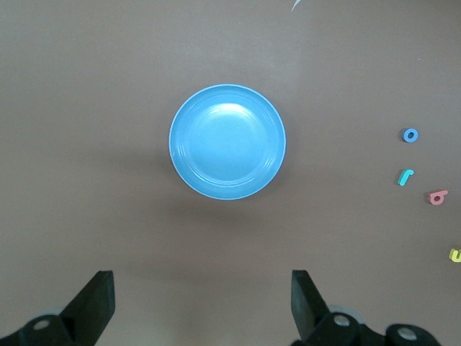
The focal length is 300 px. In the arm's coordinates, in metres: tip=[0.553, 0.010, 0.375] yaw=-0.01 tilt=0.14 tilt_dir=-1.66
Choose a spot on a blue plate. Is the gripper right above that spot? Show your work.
Blue plate: pixel (228, 141)
Spot straight below the gripper: (218, 150)
Gap right in the image ≈ 0.017 m
Gap up in the image ≈ 0.015 m
Image right, in the arm's axes = (cos(yaw), sin(yaw)) = (cos(-0.01), sin(-0.01)) = (1.000, -0.010)
Image up, in the arm's axes = (-sin(yaw), cos(yaw)) = (0.010, 1.000)
Move = gap right × image right + gap up × image up = 0.017 × (1.000, -0.010) + 0.015 × (0.010, 1.000) = (0.017, 0.015) m
Target = tip + move = (0.553, 0.010) + (0.017, 0.015) = (0.570, 0.025) m
Length of the move = √(0.017² + 0.015²) = 0.023 m
Lined up (within 0.02 m)? 0.023 ≥ 0.02, so no
